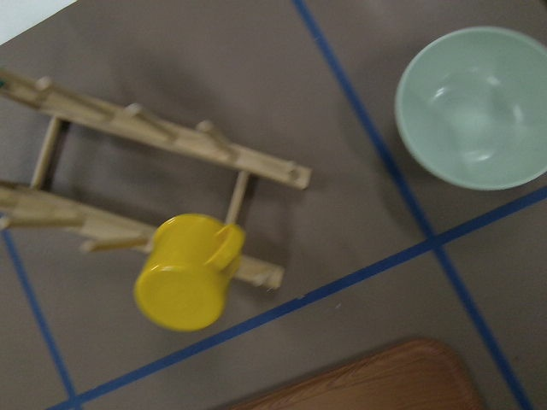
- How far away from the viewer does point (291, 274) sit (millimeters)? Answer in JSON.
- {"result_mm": 384}
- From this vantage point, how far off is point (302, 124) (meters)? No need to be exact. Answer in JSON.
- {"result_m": 0.39}
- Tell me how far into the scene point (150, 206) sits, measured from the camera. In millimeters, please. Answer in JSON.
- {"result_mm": 410}
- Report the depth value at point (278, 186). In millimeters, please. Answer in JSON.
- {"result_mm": 390}
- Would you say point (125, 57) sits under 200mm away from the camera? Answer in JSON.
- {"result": false}
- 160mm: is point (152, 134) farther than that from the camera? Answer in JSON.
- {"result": true}
